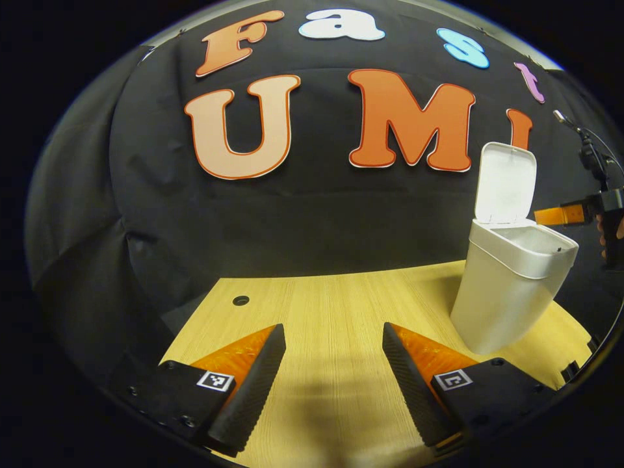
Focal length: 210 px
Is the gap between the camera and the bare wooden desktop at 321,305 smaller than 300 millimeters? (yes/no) No
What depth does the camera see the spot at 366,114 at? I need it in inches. About 16.2 inches.
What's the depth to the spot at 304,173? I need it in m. Depth: 0.493 meters.
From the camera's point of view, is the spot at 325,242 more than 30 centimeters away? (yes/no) Yes
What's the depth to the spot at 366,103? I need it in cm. Approximately 39.7 centimeters.
